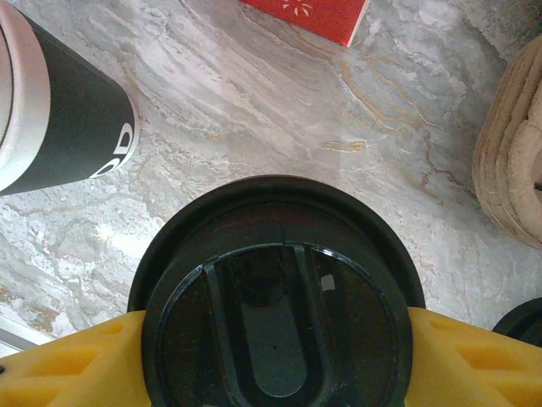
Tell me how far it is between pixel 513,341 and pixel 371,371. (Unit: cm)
3.2
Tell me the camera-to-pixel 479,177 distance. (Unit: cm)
15.2
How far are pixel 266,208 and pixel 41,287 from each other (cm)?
21.2
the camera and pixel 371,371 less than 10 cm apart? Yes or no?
yes
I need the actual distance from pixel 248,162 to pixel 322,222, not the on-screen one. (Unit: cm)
12.8
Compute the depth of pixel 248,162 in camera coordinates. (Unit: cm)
20.7
